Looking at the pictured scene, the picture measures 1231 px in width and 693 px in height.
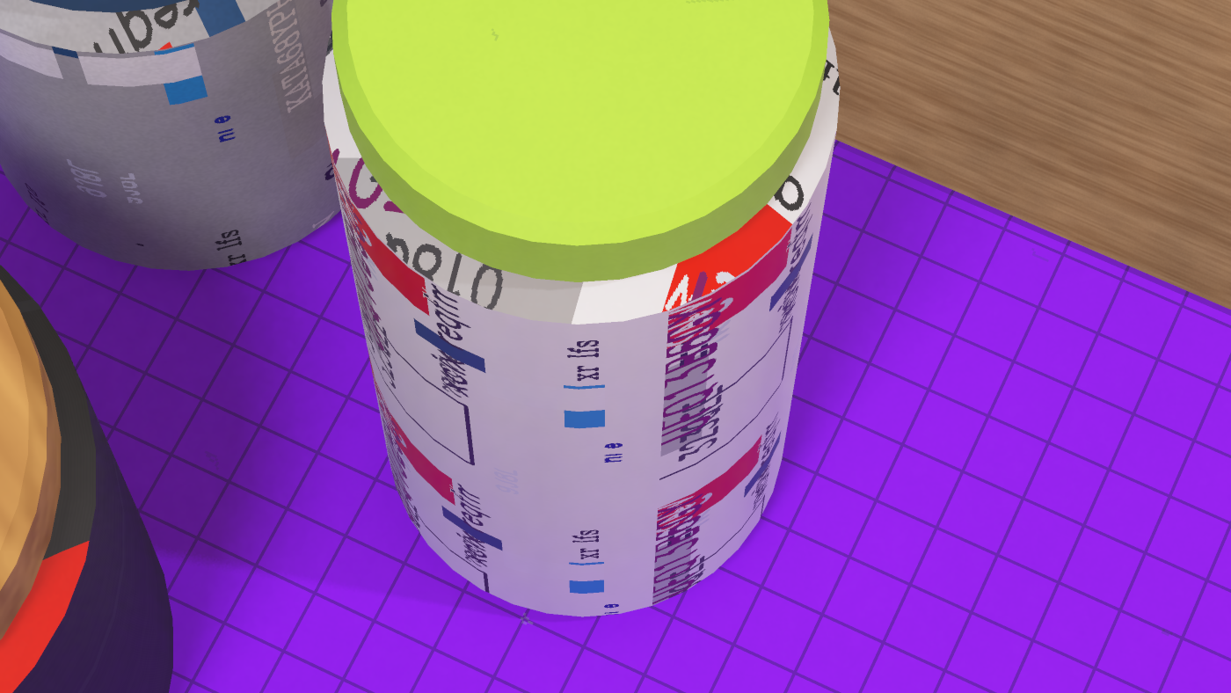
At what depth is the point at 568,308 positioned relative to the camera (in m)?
0.371

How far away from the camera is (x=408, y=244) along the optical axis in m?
0.373

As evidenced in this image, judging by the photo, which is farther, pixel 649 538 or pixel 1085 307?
pixel 1085 307

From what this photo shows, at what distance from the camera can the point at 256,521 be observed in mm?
499

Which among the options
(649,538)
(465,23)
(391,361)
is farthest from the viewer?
(649,538)

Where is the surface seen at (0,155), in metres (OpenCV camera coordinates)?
(-0.101, -0.031, 0.502)

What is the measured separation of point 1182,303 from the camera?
1.685 ft

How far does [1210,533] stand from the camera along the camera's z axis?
0.499m

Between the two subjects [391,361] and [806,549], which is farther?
[806,549]

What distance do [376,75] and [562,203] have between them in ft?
0.091

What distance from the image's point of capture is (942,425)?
50.5 centimetres

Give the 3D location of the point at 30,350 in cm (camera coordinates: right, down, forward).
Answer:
(-7.6, 0.1, 39.7)

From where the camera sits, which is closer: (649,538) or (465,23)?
(465,23)

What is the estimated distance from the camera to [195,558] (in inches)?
19.54

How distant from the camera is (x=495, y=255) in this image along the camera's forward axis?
0.363 m

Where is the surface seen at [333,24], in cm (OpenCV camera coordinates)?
(-3.4, -3.9, 36.6)

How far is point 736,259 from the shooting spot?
373 mm

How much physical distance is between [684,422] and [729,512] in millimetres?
56

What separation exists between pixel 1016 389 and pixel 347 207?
0.160 m

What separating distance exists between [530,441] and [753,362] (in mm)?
32

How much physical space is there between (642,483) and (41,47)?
10.6 cm

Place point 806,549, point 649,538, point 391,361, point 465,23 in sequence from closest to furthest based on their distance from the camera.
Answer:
1. point 465,23
2. point 391,361
3. point 649,538
4. point 806,549

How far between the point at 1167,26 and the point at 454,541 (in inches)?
34.98
